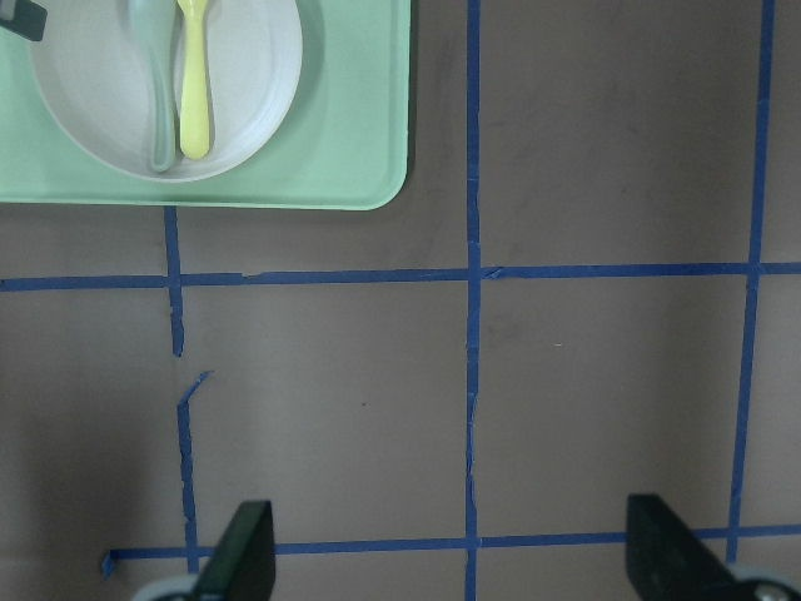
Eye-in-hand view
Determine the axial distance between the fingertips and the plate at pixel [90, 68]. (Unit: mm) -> 306 mm
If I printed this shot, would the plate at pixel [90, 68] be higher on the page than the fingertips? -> yes
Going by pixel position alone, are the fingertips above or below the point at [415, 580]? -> above
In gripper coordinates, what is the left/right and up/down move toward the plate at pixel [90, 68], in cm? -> 25.5 cm to the left and 20.7 cm up
